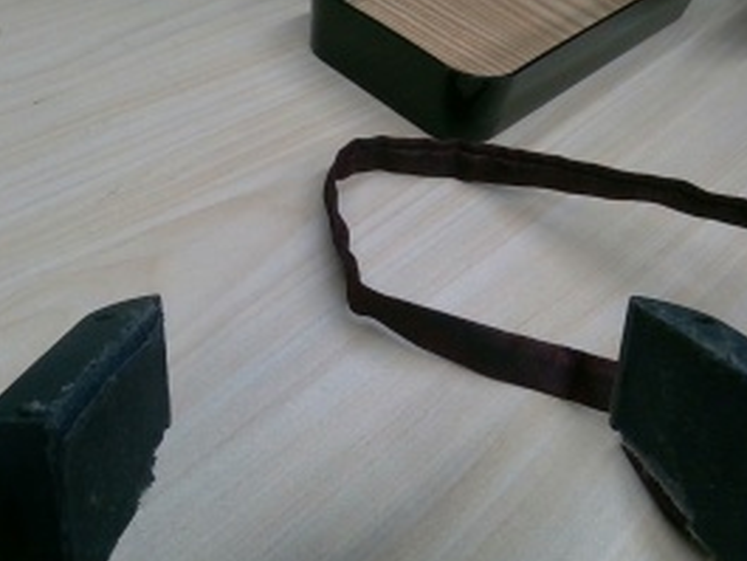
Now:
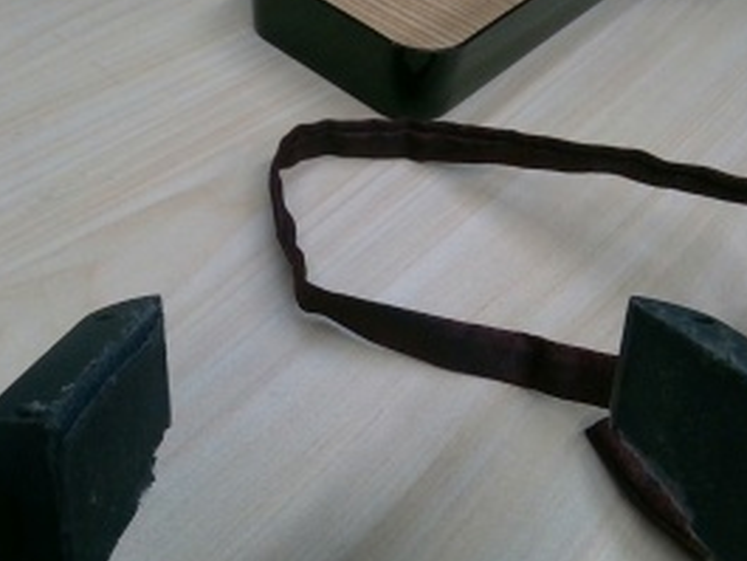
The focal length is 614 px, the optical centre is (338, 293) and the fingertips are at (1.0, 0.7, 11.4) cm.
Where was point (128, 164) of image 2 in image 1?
[190, 166]
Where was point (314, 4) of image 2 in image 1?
[373, 28]
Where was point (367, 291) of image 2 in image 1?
[416, 298]
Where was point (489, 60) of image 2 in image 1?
[535, 91]
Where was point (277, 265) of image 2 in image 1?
[331, 269]
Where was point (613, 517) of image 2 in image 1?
[648, 527]
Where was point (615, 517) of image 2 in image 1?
[651, 528]
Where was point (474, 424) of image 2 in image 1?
[516, 430]
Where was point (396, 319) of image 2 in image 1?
[443, 325]
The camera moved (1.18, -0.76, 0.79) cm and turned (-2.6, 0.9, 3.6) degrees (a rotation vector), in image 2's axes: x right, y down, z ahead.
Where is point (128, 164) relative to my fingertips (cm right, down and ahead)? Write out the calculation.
Match in image 1: (190, 166)
Lens distortion: small
Corrected for the turn = (190, 166) rotated by (2.6, -0.9, -3.6) degrees = (170, 146)
Shift in x = 170 - 128 = 42 px
Pixels from centre = 170 - 338 = -168 px
Depth = (focal length × move right - pixels from centre × move ahead) / shift = (614 × 1.18 - (-168) × 0.79) / 42 = (724.52 - (-132.72)) / 42 = 857.24 / 42 = 20.4 cm
Right of the camera = (x - centre x) × depth / focal length = (128 - 338) × 20.4 / 614 = -7.0 cm
Down from the camera = (y - centre y) × depth / focal length = (164 - 293) × 20.4 / 614 = -4.3 cm
From the fingertips = (right, down, depth) - fingertips = (-7.0, -4.3, 20.4) - (1.0, 0.7, 11.4) = (-8.0, -5.0, 9.0) cm
Between the fingers? no
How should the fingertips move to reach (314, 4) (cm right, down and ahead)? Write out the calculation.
Match in image 1: (373, 28)
Lens distortion: small
Corrected for the turn = (373, 28) rotated by (2.6, -0.9, -3.6) degrees = (346, -7)
Shift in x = 346 - 314 = 32 px
Pixels from centre = 346 - 338 = 8 px
Depth = (focal length × move right - pixels from centre × move ahead) / shift = (614 × 1.18 - 8 × 0.79) / 32 = (724.52 - 6.32) / 32 = 718.2 / 32 = 22.4 cm
Right of the camera = (x - centre x) × depth / focal length = (314 - 338) × 22.4 / 614 = -0.9 cm
Down from the camera = (y - centre y) × depth / focal length = (4 - 293) × 22.4 / 614 = -10.5 cm
From the fingertips = (right, down, depth) - fingertips = (-0.9, -10.5, 22.4) - (1.0, 0.7, 11.4) = (-1.9, -11.2, 11.0) cm
Between the fingers? no
